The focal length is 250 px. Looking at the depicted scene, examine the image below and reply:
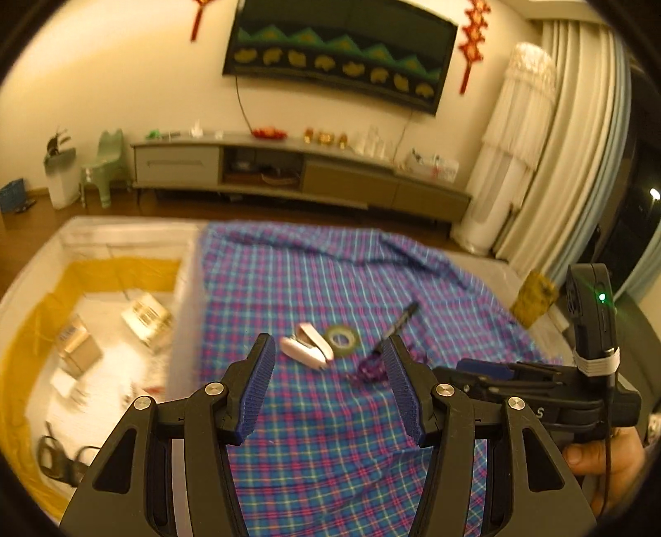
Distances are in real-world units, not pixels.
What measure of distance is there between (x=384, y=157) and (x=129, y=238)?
1624mm

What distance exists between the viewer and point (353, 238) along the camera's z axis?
1.637 feet

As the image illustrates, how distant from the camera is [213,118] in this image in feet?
4.434

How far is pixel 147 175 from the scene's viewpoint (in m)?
1.224

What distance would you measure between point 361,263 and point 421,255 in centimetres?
12.4

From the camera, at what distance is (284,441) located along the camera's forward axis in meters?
0.211

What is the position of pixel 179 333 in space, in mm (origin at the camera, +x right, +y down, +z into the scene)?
(-109, 44, 163)

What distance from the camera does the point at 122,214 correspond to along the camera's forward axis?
1.253 m

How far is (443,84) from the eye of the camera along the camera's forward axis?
4.055 ft

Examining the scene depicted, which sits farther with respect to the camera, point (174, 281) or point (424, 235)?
point (424, 235)

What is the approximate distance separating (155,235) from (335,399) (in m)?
0.275

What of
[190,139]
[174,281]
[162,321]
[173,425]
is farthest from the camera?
[190,139]

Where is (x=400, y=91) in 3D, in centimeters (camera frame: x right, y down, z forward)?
(47.6, -117.9, 128.5)

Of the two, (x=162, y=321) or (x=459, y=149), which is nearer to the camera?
(x=162, y=321)

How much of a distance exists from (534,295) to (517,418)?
49.2 centimetres

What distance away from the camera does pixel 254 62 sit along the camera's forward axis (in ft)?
3.578

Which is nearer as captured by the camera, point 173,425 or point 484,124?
point 173,425

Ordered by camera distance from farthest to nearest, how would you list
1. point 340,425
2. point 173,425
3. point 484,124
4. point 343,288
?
point 484,124 → point 343,288 → point 340,425 → point 173,425

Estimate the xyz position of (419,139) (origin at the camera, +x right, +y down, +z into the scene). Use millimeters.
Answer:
(677, -993, 1602)

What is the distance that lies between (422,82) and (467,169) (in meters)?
0.840

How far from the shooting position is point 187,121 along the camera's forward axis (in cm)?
131.7

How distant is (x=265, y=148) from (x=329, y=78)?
0.606m

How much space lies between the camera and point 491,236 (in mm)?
1650
